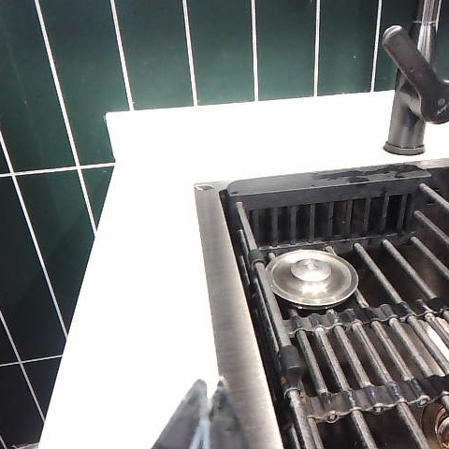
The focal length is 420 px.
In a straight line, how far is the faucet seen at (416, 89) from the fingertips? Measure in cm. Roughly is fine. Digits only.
41
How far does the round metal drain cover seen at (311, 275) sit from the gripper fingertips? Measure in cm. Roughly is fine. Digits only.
30
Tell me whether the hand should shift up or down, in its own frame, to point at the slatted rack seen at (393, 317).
down
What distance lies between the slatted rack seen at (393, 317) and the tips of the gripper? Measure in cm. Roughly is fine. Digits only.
30
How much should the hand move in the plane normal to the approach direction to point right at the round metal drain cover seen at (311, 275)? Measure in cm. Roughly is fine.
6 right, then 15 down
